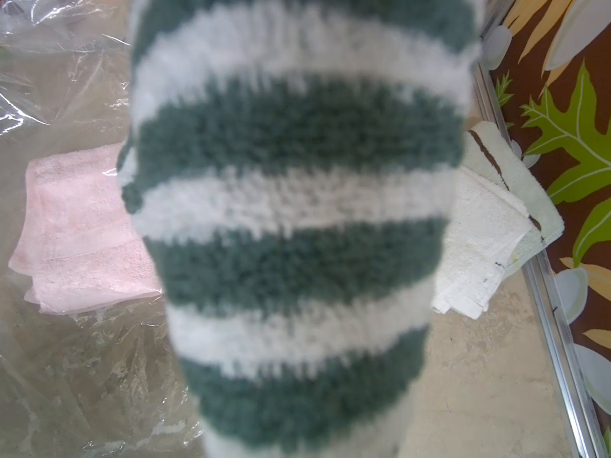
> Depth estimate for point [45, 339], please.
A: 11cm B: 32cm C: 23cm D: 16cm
B
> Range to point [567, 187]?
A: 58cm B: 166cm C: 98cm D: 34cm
D
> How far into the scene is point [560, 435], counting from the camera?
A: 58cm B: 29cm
B
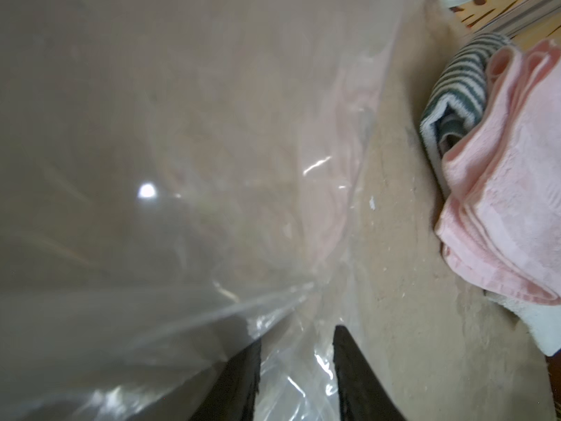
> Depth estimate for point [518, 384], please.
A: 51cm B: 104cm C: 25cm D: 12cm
C
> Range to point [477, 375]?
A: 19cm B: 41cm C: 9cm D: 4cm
A
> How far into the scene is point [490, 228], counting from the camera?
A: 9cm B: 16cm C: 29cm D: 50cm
B
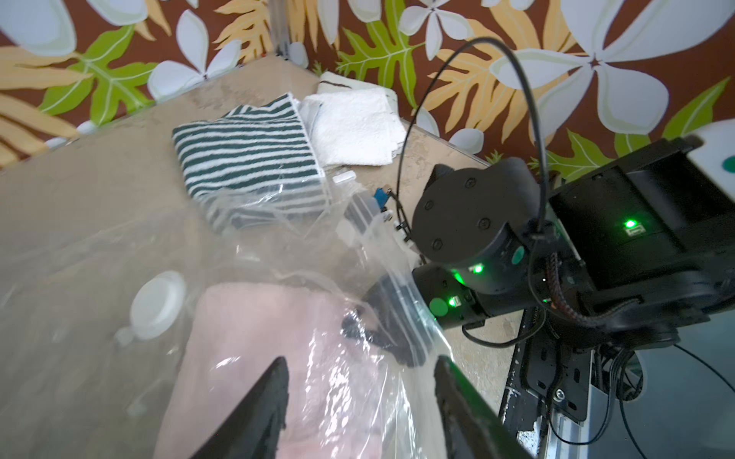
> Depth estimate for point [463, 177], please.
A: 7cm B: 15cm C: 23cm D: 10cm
B
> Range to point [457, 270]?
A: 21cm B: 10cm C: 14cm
C
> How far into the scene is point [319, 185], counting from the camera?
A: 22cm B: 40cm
B
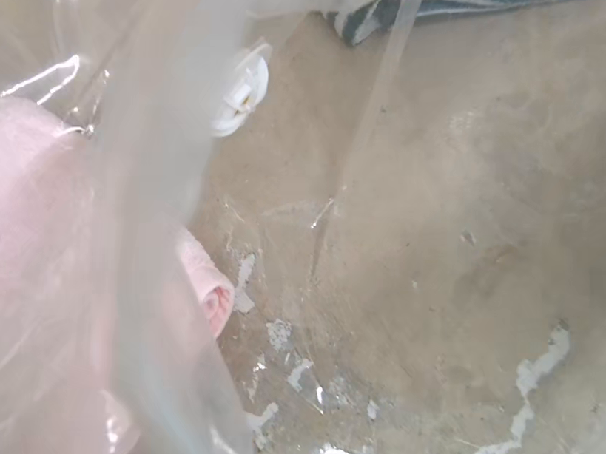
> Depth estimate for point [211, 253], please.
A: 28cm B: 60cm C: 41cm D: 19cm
A
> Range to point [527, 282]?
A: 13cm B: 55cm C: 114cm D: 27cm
D
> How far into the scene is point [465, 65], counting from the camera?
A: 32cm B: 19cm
A
